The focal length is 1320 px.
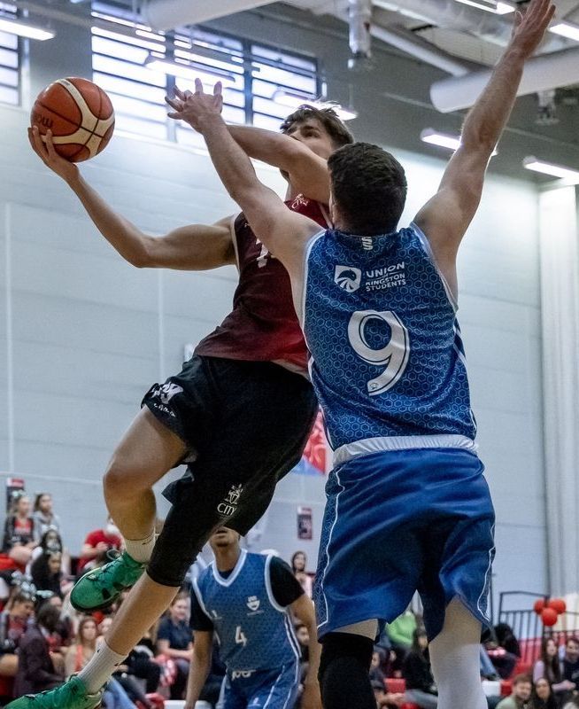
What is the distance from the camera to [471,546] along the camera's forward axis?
3.82 metres

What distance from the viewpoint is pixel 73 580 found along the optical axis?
48.5ft

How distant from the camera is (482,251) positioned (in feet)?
79.6

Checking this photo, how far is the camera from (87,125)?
5.22m

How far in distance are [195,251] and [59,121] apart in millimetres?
799

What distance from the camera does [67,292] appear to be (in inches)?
724

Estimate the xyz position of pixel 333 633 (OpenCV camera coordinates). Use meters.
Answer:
(0.13, 0.81, 3.82)

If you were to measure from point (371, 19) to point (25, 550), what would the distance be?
1056 cm

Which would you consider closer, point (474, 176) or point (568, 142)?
point (474, 176)

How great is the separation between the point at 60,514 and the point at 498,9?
9.05m

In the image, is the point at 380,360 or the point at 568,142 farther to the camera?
the point at 568,142

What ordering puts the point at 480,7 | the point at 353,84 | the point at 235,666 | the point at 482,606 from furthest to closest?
1. the point at 353,84
2. the point at 480,7
3. the point at 235,666
4. the point at 482,606

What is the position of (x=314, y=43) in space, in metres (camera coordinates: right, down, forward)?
(0.43, -5.23, 22.20)

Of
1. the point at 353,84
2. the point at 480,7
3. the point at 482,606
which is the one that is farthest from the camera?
the point at 353,84

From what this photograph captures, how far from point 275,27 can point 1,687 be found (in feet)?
43.7

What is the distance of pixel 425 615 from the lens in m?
3.88

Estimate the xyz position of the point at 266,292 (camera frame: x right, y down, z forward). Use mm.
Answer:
(-94, -247, 5277)

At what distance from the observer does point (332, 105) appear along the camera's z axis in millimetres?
5391

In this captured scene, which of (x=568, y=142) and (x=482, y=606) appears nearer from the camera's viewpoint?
(x=482, y=606)

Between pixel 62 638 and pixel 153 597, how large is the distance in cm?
772

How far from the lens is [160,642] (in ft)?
46.0

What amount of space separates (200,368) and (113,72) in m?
14.7

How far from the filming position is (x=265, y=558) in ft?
30.6
